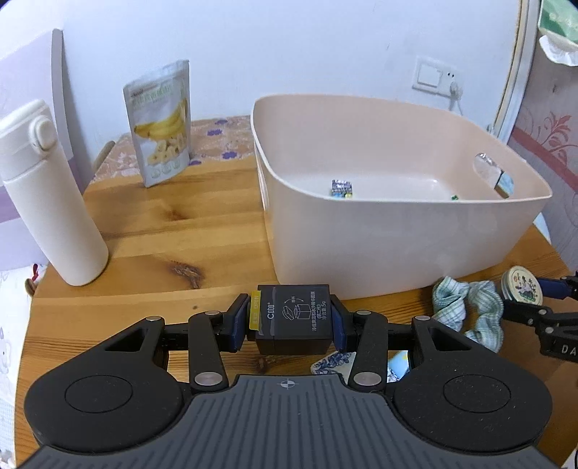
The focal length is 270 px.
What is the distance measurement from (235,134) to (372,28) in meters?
0.381

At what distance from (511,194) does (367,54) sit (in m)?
0.431

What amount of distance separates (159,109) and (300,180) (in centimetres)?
20.5

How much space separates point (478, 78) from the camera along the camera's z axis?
52.6cm

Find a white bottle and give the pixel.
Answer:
(47,195)

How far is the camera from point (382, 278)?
0.634 feet

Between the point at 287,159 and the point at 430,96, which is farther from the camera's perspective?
the point at 430,96

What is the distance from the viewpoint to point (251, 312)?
0.406ft

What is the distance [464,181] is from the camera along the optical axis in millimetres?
318

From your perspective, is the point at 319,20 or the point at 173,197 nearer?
the point at 173,197

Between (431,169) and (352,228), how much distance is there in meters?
0.295

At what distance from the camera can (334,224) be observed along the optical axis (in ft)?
0.462

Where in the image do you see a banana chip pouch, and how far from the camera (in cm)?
(159, 123), 29.5 cm

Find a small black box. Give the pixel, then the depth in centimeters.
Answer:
(293, 318), 12.1 centimeters

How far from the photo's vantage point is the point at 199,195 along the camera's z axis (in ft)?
1.064

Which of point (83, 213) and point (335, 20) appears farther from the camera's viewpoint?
point (335, 20)

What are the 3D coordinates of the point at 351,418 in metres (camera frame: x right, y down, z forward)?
(0.014, 0.039, 0.047)

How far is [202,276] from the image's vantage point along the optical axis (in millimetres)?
237

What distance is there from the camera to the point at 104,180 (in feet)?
1.144

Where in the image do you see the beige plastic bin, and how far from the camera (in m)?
(397,217), 0.138 m

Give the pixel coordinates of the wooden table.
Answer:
(152, 231)

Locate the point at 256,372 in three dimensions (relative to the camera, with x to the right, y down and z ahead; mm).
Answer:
(-23, 100, 178)
